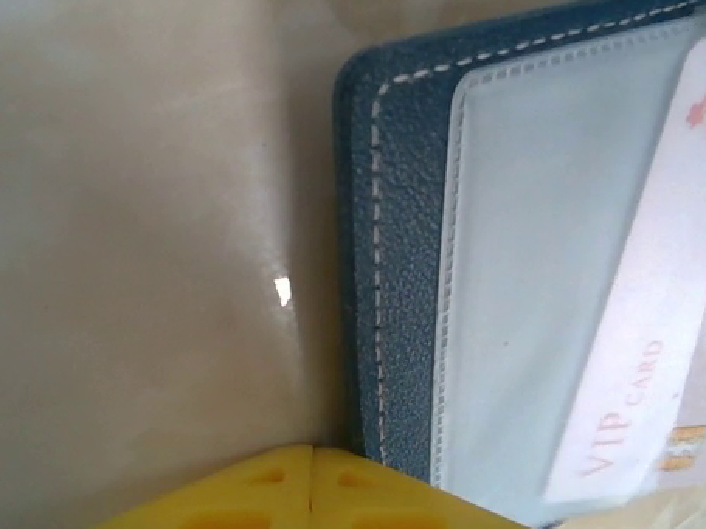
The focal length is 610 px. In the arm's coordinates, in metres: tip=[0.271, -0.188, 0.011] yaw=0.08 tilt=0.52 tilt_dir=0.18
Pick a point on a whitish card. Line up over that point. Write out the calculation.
Whitish card: pixel (689, 280)
Going straight down, the gripper lands at: (311, 476)
Error right in the image: about 0.061 m
Error up in the image: about 0.026 m
Image right, in the arm's axes = (cos(yaw), sin(yaw)) = (cos(0.08), sin(0.08)) = (0.997, 0.080)
Image up, in the arm's axes = (-sin(yaw), cos(yaw)) = (-0.080, 0.997)
Move = error right * image right + error up * image up = 0.061 * (0.997, 0.080) + 0.026 * (-0.080, 0.997) = (0.059, 0.031) m
Goal = tip + move = (0.271, -0.188) + (0.059, 0.031) = (0.330, -0.157) m
Length of the move = sqrt(0.059^2 + 0.031^2) = 0.067 m
Lined up already (within 0.02 m)? 0.067 >= 0.02, so no
